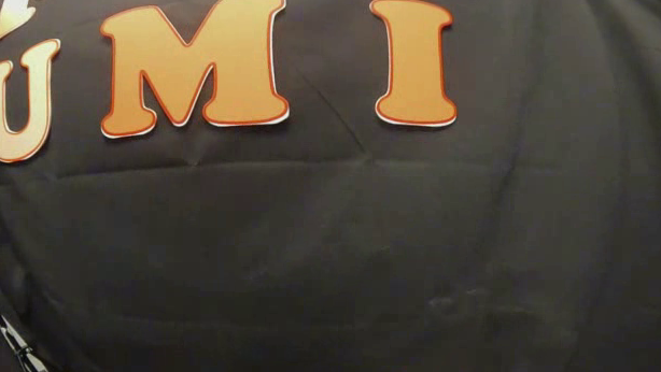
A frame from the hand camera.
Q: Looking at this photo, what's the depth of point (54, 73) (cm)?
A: Point (54, 73) sits about 61.4 cm away.
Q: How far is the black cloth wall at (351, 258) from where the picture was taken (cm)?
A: The camera is 71.8 cm from the black cloth wall at (351, 258).
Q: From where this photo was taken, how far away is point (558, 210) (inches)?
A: Close to 28.1 in.
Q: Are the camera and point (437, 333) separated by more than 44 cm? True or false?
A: True
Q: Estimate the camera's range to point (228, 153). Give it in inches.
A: I'd estimate 26.9 in.
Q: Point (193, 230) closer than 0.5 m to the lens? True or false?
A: False
